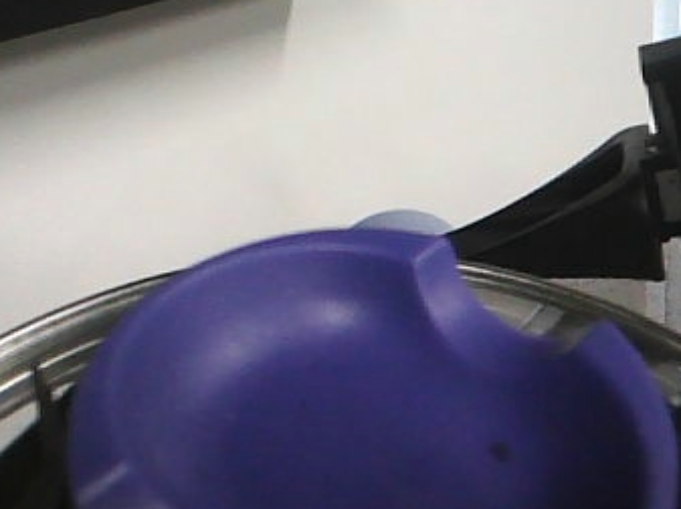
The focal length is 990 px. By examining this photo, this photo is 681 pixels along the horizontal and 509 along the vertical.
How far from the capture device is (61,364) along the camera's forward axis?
182 millimetres

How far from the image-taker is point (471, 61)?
648mm

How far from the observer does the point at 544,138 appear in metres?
0.739

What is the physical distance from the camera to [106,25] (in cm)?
44.1

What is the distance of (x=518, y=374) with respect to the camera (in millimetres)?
118

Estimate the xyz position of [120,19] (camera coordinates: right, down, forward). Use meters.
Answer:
(-0.099, -0.106, 0.445)

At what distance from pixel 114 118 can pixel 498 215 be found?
0.244m

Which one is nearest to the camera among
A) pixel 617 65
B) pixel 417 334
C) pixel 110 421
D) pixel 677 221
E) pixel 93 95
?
pixel 110 421

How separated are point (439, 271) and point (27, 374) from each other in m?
0.084

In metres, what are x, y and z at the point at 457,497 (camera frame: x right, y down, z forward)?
(0.013, 0.026, 0.110)

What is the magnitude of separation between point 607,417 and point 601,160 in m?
0.153

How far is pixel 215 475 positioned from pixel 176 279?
0.025 meters

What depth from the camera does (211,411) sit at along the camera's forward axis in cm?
11.6

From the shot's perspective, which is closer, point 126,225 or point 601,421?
point 601,421

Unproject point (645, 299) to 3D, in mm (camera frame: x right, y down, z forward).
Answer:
(80, 12, 262)

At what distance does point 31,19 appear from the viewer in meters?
0.358

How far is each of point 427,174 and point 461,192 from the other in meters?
0.044

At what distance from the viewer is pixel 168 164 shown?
19.25 inches

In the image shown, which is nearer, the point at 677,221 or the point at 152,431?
the point at 152,431

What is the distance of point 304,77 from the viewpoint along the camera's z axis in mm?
539

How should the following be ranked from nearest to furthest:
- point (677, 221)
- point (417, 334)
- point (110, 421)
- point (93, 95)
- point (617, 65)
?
point (110, 421) < point (417, 334) < point (677, 221) < point (93, 95) < point (617, 65)
